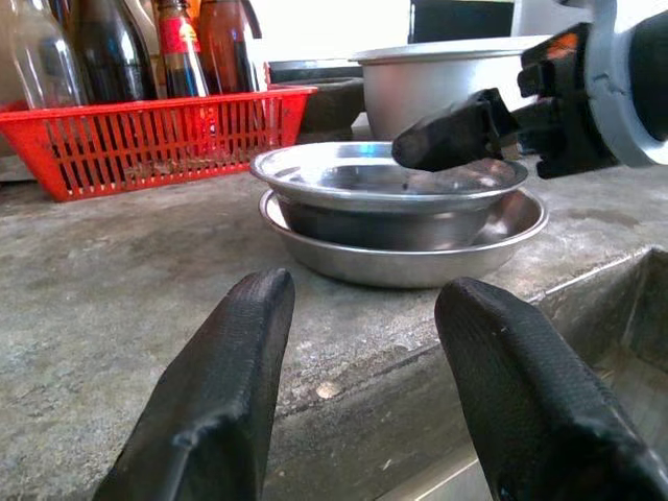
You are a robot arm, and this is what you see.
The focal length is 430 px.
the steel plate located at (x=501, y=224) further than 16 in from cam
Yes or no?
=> no
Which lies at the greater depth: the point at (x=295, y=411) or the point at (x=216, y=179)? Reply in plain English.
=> The point at (x=216, y=179), it's more distant.
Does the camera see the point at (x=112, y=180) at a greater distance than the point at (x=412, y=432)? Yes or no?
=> yes
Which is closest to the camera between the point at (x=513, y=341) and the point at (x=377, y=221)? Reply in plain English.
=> The point at (x=513, y=341) is closer to the camera.
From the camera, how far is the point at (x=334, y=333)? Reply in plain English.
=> 7.2 in from the camera.
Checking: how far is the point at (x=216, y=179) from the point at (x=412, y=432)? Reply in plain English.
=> Around 13.2 in.
